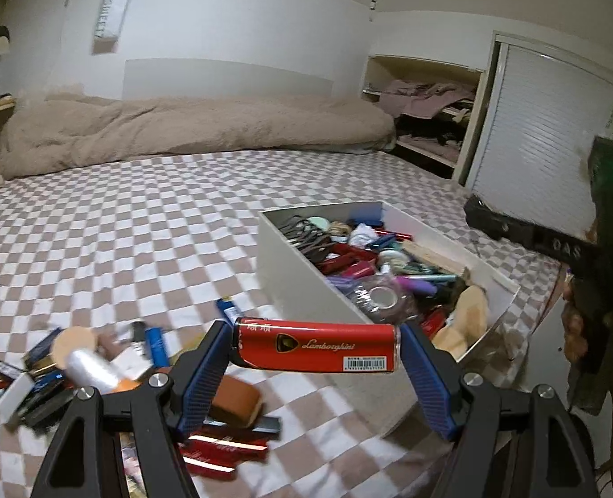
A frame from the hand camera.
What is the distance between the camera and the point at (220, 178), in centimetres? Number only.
77.0
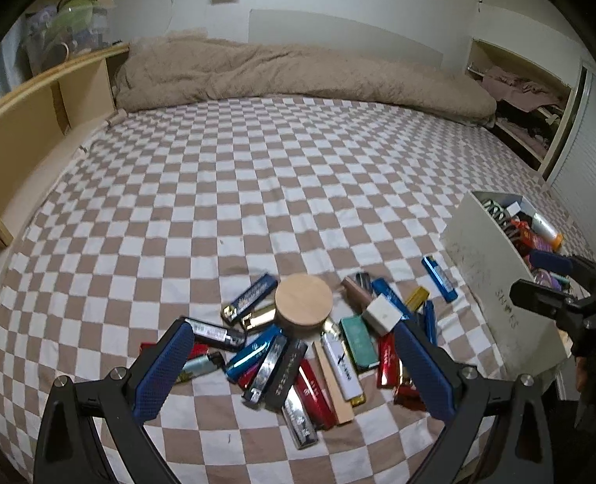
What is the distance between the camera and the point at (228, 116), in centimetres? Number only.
66.1
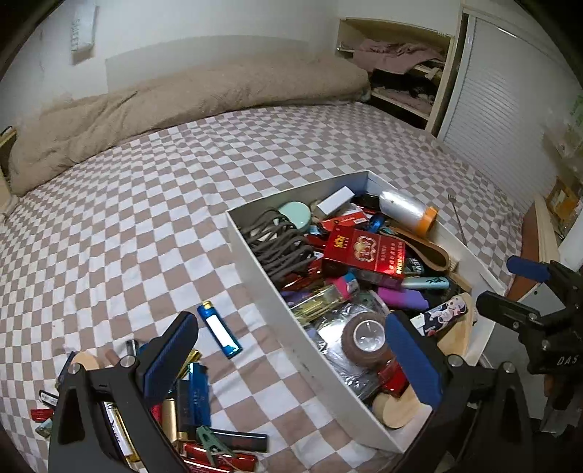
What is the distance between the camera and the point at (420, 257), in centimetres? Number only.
26.3
